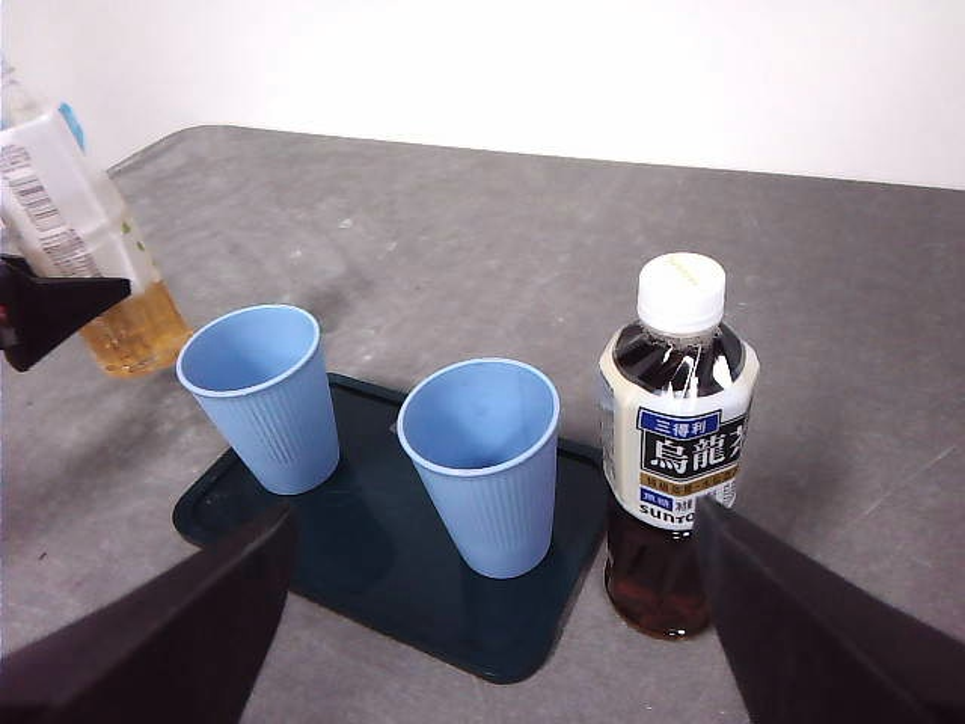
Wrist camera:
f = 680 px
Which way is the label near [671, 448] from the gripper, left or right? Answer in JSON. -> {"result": "right"}
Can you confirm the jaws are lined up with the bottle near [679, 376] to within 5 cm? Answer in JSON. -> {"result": false}
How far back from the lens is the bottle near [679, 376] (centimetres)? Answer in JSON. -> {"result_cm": 25.1}
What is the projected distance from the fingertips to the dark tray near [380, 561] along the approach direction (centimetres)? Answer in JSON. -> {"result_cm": 23.1}
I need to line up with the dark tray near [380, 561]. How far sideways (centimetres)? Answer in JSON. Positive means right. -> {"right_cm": -6.8}
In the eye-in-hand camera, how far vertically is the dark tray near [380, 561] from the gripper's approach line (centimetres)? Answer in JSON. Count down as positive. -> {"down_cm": 18.7}
